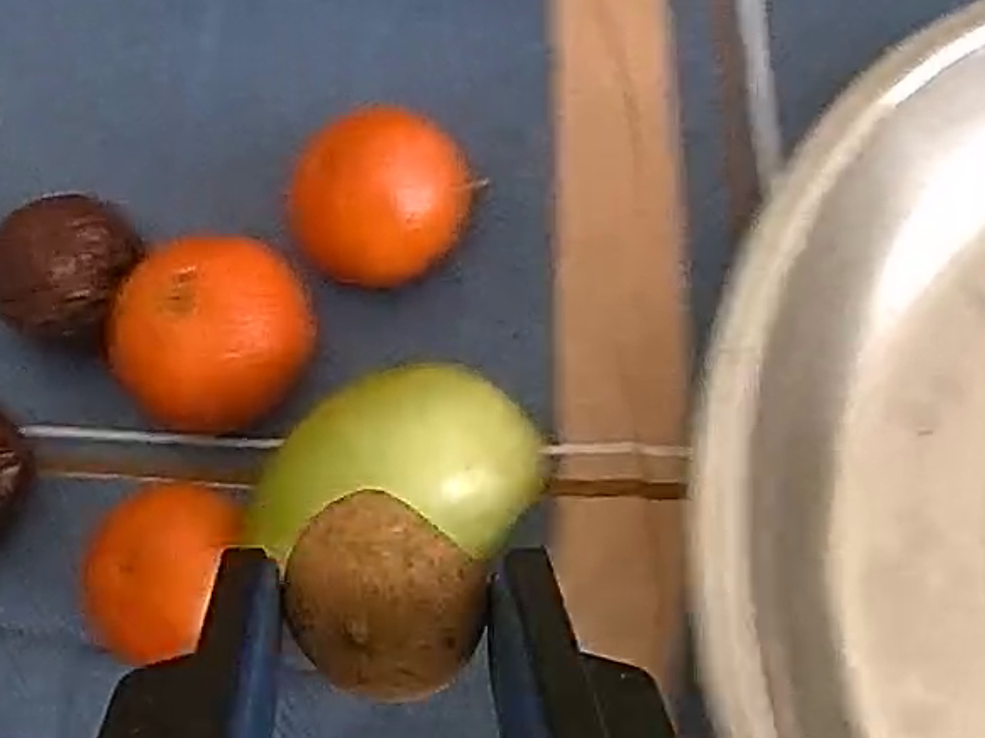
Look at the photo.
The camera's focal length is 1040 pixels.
Q1. Which direction, left or right, should a viewer glance to move from the green fruit at pixel <429, 437> over to the tangerine at pixel <212, 330> in this picture?
A1. Left

Q2. The arm nudges the green fruit at pixel <429, 437> directly toward the tangerine at pixel <212, 330>. In which image direction does the green fruit at pixel <429, 437> move, left or right?
A2. Left

